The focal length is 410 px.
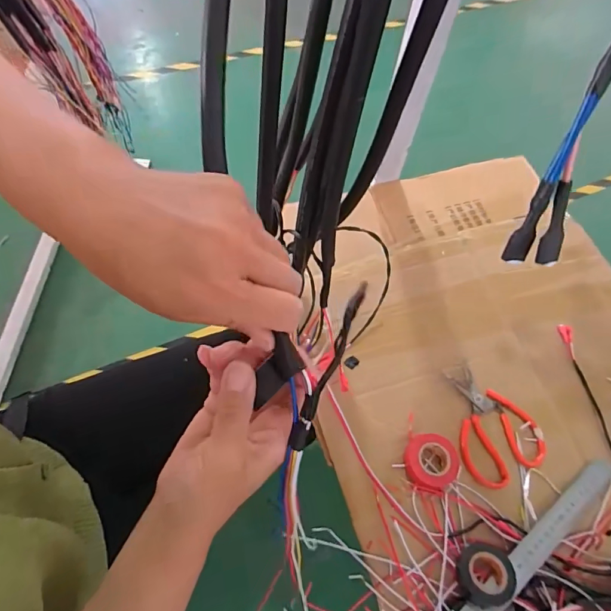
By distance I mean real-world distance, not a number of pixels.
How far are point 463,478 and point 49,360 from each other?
1.132m

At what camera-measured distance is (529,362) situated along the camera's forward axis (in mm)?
538

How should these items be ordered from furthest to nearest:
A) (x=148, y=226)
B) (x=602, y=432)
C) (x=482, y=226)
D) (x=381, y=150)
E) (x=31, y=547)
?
(x=482, y=226) → (x=602, y=432) → (x=381, y=150) → (x=31, y=547) → (x=148, y=226)

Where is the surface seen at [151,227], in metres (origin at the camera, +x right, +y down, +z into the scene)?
(-0.071, -0.036, 0.193)

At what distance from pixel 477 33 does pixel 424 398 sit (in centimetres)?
206.1

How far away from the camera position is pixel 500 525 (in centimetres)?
44.4

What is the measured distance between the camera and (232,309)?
205mm

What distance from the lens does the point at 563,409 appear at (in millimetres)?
510

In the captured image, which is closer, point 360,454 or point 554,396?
point 360,454

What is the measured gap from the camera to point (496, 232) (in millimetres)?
643

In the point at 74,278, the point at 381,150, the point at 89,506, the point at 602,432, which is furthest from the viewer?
the point at 74,278

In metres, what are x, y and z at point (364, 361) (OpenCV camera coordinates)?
(0.077, 0.073, 0.528)

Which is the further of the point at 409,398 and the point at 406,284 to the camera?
the point at 406,284

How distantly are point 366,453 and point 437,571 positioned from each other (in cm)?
13.9

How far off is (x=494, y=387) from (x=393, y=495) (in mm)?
191

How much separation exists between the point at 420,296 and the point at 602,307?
264 mm

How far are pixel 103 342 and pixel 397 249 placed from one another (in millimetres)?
940

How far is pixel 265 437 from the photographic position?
0.254 m

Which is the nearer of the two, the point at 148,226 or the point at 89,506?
the point at 148,226

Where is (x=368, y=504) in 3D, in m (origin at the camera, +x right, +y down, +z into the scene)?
(0.072, 0.225, 0.450)

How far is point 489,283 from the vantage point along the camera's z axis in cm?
58.5

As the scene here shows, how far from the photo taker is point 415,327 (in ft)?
1.824

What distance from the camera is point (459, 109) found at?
183.3 centimetres
